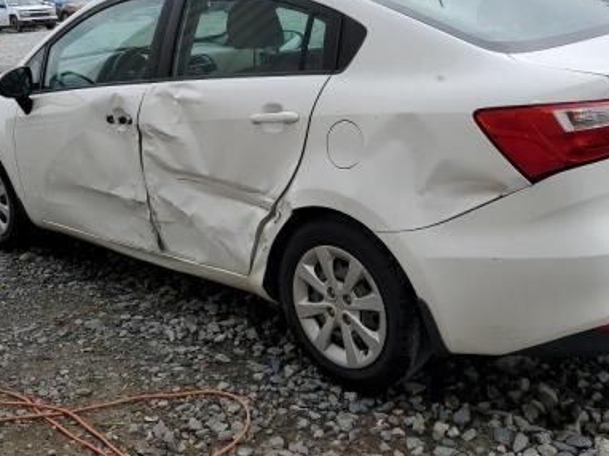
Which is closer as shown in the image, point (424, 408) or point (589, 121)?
point (589, 121)

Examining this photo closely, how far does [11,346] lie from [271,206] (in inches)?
59.3

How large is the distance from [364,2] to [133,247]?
1723 millimetres

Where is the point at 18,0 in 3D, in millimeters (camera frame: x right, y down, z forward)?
(-11112, -8831, 34027)

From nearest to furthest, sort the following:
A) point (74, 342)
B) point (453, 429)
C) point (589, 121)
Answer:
point (589, 121), point (453, 429), point (74, 342)

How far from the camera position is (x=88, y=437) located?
129 inches

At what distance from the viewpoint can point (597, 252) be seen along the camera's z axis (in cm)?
265

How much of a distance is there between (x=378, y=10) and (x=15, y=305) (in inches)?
99.2

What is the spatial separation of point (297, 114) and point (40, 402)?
5.02 feet

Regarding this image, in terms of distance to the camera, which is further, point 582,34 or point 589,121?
point 582,34

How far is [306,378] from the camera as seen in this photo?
3516 mm

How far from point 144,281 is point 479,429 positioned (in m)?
2.19

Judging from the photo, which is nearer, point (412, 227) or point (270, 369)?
point (412, 227)

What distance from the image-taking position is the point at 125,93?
4.01 metres

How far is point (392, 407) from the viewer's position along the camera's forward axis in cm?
327

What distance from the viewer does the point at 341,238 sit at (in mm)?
3119

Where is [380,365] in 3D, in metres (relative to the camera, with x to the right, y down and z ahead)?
(0.27, 0.49, 3.18)

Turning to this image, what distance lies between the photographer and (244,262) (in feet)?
11.8

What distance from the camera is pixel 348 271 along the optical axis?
317cm

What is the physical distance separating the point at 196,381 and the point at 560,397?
1419mm

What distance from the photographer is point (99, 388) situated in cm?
362

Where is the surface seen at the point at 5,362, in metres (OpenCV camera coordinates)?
(-1.30, 0.58, 3.91)

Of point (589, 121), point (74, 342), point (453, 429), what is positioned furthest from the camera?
point (74, 342)
